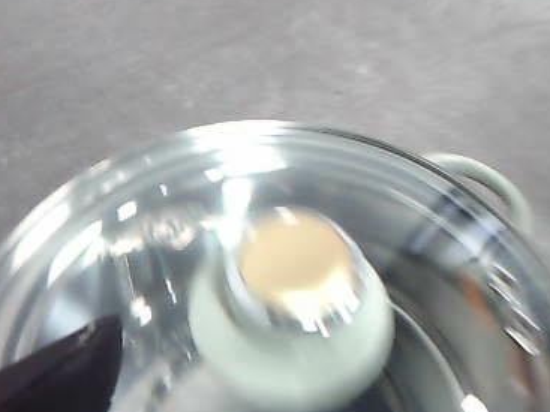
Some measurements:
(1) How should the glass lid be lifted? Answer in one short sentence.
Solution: Grip it by the round knob in the middle and lift it straight up.
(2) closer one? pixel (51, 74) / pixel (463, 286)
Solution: It looks like pixel (463, 286) is nearer.
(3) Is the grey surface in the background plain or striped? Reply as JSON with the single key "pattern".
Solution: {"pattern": "plain"}
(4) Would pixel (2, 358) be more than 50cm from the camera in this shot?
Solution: No
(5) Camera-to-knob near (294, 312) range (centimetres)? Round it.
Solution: It's roughly 22cm from the lens.
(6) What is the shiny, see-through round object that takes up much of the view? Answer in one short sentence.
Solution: It is a glass lid.
